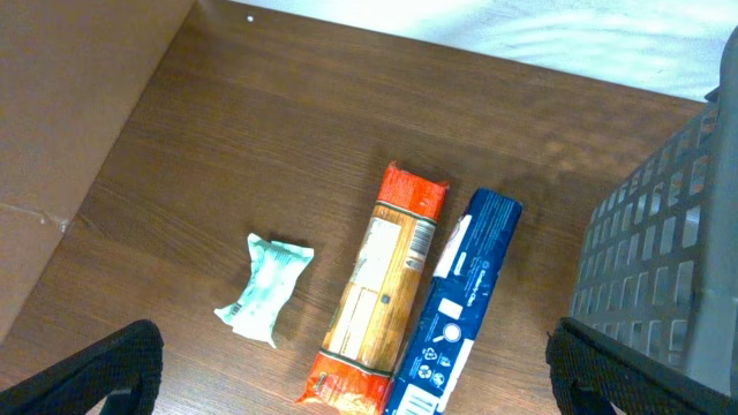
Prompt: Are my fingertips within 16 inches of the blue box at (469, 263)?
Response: Yes

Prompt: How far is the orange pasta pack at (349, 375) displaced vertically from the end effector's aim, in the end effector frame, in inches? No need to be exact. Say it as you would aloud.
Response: Down ten inches

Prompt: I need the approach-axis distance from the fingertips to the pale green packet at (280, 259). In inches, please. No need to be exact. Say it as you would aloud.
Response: Twelve inches

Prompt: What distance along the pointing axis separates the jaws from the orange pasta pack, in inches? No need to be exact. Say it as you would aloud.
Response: Eight inches

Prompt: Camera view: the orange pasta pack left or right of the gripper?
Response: Left

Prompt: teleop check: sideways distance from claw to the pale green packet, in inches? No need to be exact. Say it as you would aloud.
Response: Left four inches

